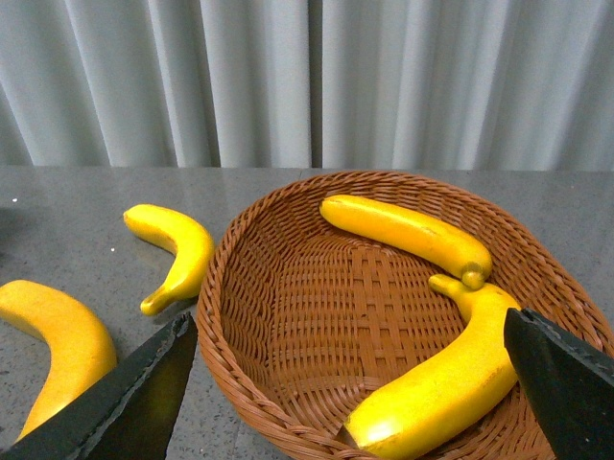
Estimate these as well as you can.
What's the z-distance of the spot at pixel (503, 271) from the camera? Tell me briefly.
Close to 0.319 m.
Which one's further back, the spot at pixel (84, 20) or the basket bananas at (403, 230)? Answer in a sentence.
The spot at pixel (84, 20) sits farther back.
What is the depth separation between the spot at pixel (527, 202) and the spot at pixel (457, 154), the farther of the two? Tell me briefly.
About 0.108 m further away.
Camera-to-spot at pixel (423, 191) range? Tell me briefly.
Depth: 0.407 m.
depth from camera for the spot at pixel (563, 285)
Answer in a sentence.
The spot at pixel (563, 285) sits about 0.256 m away.
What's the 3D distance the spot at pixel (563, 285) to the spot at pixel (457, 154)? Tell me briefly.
Looks like 0.403 m.
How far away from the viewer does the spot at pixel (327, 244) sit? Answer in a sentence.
I'd say 0.397 m.
